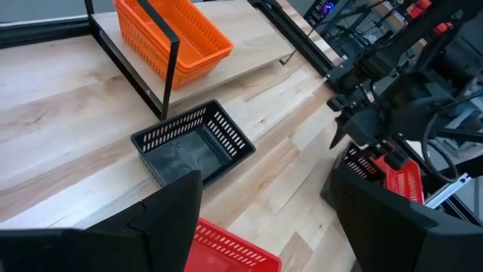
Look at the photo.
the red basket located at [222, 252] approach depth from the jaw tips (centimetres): 16.8
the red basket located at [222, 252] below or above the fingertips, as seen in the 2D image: below
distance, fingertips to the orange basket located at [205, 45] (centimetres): 36.8
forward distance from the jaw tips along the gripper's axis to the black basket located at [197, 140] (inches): 11.6
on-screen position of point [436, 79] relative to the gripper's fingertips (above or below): above
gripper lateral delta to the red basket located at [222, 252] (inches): left 1.6
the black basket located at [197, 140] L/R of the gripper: left
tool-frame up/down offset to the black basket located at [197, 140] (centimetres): down 9.2
